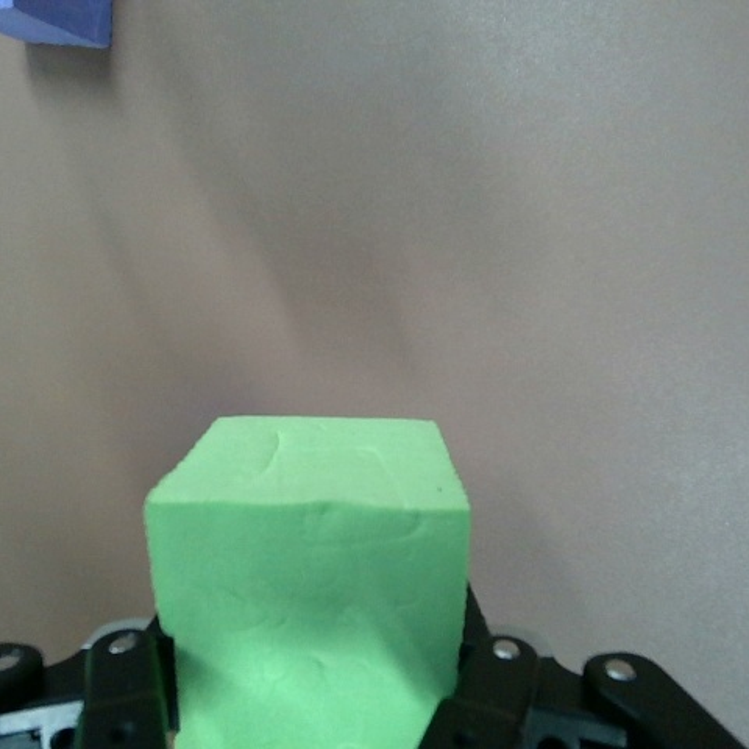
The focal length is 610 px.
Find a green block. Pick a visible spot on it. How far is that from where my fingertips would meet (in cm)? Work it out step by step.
Where the fingertips would meet: at (328, 609), depth ≈ 16.4 cm
Green block: at (308, 539), depth ≈ 10.7 cm
Forward = object depth - fingertip depth = 10.7 - 16.4 = -5.7 cm
Right of the fingertips ≈ 0.0 cm
Down from the fingertips ≈ -3.4 cm
Total distance = √(forward² + right² + down²) = √((-5.7)² + 0.0² + (-3.4)²) = 6.6 cm
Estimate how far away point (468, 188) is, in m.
0.269
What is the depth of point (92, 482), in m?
0.375
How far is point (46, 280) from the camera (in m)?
0.354
